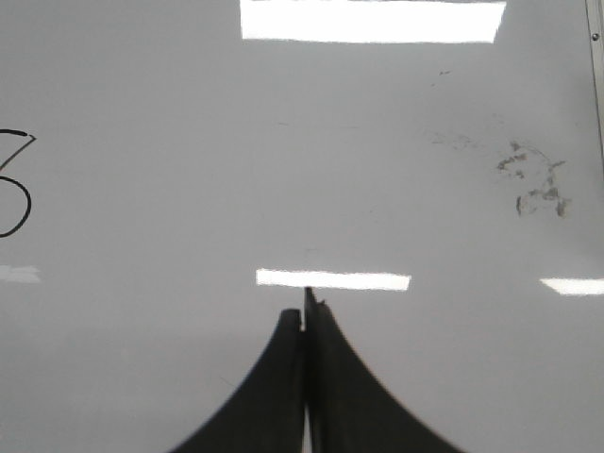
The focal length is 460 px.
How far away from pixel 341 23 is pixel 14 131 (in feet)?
0.885

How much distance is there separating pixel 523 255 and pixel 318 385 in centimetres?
30.8

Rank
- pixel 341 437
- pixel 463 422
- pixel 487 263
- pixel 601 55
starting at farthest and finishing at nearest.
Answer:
1. pixel 601 55
2. pixel 487 263
3. pixel 463 422
4. pixel 341 437

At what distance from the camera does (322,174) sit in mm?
356

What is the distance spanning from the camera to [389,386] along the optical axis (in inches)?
12.68

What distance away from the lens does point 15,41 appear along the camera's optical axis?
14.72 inches

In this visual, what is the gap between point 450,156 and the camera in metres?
0.360

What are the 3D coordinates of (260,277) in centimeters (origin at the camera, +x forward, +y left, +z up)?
(33.9, 2.8, -4.5)

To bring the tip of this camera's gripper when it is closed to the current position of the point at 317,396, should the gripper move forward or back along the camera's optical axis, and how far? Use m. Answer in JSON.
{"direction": "back", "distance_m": 0.036}

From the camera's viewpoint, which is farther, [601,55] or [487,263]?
[601,55]

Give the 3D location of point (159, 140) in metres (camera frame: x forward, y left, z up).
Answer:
(0.359, 0.108, 0.058)

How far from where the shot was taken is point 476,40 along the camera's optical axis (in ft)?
1.246

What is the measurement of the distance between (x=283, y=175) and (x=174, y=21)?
0.513ft

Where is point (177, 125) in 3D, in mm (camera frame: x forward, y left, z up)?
(362, 94, 70)

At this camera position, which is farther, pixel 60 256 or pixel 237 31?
pixel 237 31

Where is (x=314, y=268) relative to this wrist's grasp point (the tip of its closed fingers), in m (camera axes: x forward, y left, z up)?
(0.224, -0.008, -0.007)

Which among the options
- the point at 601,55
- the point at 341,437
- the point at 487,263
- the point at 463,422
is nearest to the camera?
the point at 341,437

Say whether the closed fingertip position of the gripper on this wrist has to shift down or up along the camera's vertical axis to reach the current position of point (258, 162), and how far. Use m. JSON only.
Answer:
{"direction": "up", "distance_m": 0.073}

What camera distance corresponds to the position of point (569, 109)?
369mm

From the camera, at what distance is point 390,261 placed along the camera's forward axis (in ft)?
1.123

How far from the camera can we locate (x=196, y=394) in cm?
32.2

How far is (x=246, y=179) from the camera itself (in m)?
0.354

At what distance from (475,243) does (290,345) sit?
0.286m

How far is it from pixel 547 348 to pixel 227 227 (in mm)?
244

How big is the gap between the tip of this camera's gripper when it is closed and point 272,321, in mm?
221

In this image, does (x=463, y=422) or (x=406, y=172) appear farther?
(x=406, y=172)
